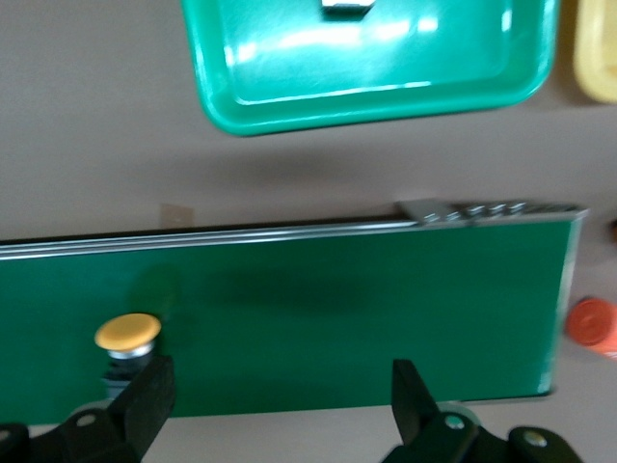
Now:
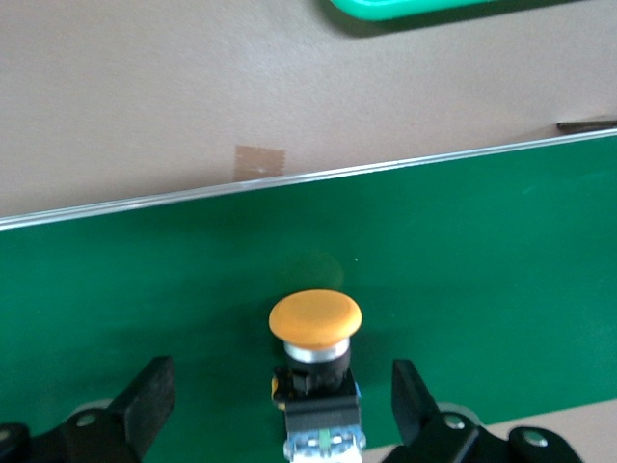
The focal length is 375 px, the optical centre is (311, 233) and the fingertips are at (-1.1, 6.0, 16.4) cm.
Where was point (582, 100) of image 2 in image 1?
[416, 187]
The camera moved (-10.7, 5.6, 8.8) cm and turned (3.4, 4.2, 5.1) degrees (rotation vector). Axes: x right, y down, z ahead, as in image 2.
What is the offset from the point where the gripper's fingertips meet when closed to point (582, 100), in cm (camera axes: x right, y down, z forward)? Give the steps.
Same point in image 1: (416, 187)
Lens distortion: small
Without the rotation = (416, 187) rotated by (-3.4, -4.2, -5.1) degrees = (383, 202)
Shift in x = 383 - 582 = -199 px
Pixels from centre = 383 - 311 = 72 px
Depth = (focal length × move right - pixels from centre × move ahead) / shift = (375 × (-10.7) - 72 × 8.8) / (-199) = (-4012.5 - 633.6) / (-199) = -4646.1 / (-199) = 23.3 cm
Right of the camera ≈ 17.1 cm
Down from the camera ≈ -8.3 cm
Offset = (right, down, depth) - fingertips = (17.1, -8.3, 23.3) - (-1.1, 6.0, 16.4) = (18.2, -14.3, 6.9) cm
Would the fingertips close on that exact spot? no
